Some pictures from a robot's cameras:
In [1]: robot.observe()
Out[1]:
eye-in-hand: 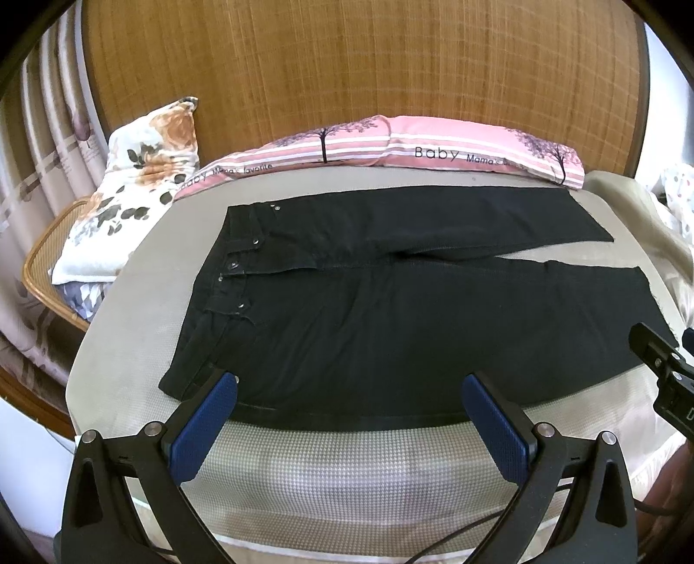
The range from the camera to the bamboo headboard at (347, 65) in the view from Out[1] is 0.487 meters.
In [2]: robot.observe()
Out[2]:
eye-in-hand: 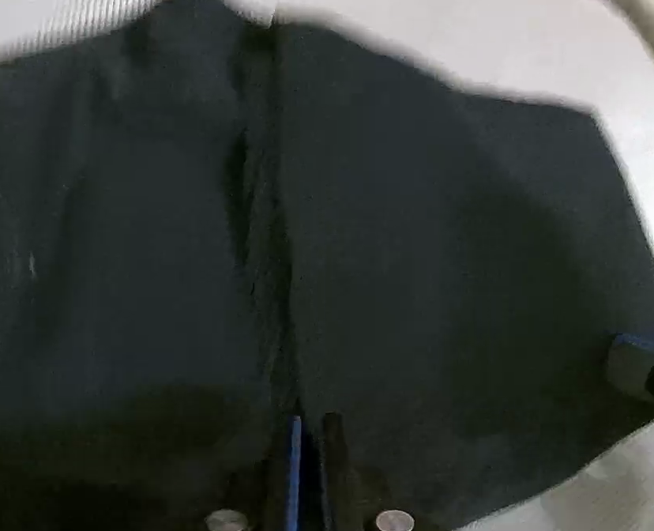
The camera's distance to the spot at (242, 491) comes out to 0.090 meters.
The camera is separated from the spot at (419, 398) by 0.170 meters.
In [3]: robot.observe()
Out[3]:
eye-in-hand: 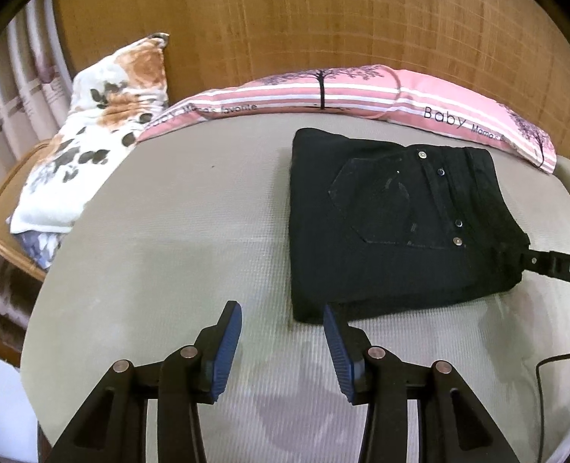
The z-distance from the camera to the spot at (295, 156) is 0.246 meters.
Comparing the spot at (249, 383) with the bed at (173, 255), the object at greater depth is the bed at (173, 255).
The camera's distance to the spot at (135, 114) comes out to 0.468 meters.
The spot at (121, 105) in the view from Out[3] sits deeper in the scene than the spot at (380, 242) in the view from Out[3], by 0.271 meters.
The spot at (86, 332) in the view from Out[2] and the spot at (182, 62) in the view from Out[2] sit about 0.106 meters from each other.
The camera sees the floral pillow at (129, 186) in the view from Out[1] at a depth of 0.604 meters.
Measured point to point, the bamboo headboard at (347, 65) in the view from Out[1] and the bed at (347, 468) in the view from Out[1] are 0.777 meters apart.
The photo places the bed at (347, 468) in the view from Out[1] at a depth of 0.190 meters.
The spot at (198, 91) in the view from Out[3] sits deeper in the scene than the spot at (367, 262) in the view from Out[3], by 0.372 meters.
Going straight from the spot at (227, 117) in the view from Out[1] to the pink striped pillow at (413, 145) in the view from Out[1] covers 0.619 meters.
